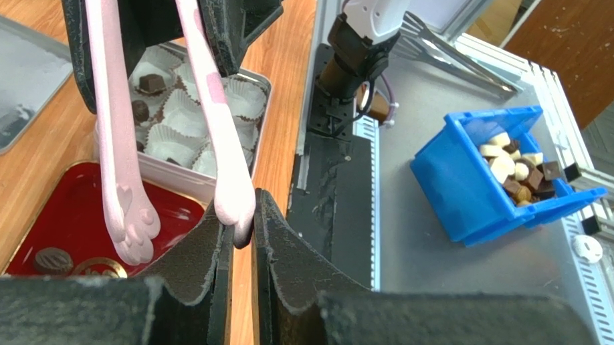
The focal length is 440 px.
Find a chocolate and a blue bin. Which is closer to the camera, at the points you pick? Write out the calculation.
Chocolate: pixel (51, 261), depth ≈ 41.1 cm
Blue bin: pixel (479, 214), depth ≈ 54.8 cm
Depths: 41.1 < 54.8
Closer: chocolate
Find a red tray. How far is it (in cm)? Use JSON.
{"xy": [69, 228], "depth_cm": 44.6}
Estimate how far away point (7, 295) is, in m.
0.033
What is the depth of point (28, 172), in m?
0.468
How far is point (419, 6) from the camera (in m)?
0.854
